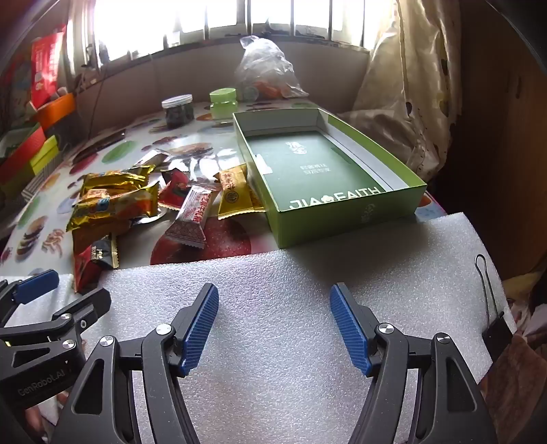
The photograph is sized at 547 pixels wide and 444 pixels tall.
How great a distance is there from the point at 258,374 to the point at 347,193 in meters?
0.175

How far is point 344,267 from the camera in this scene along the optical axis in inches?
5.38

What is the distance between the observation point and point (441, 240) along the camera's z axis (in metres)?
0.145

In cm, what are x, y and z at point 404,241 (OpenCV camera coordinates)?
(10.9, 0.7, 15.0)

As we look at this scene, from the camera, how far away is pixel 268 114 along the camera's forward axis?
301mm

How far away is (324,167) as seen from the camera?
231 mm

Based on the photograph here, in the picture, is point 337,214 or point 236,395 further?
point 337,214

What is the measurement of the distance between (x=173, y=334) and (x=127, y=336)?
0.068 meters

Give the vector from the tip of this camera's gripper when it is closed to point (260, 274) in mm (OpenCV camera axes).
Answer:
(-9, -9, 5)

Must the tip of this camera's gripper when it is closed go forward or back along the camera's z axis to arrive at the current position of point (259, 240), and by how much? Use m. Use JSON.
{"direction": "forward", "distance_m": 0.032}

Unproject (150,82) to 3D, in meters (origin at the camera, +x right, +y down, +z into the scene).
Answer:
(-0.405, -0.498, 0.477)

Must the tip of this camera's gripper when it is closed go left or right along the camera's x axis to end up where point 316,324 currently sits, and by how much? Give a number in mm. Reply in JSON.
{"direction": "right", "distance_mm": 24}

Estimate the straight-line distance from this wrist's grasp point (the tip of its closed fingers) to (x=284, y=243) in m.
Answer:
0.035

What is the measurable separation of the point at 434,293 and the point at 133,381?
206 millimetres

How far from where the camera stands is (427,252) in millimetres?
138

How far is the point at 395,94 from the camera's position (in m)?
0.524

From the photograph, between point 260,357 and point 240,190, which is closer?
point 260,357

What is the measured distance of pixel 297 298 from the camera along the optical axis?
0.122 m

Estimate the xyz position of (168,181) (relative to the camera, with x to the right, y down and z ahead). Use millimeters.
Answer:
(-107, -52, 192)

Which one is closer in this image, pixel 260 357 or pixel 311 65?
pixel 260 357

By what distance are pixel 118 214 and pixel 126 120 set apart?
639 mm

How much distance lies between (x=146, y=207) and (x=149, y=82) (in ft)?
2.120

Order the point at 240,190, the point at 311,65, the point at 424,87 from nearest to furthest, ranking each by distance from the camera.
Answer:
the point at 240,190 → the point at 424,87 → the point at 311,65

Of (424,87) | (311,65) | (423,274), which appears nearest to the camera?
(423,274)

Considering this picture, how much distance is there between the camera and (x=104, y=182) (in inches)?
7.61

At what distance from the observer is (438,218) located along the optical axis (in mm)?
162

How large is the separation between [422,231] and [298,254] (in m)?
0.118
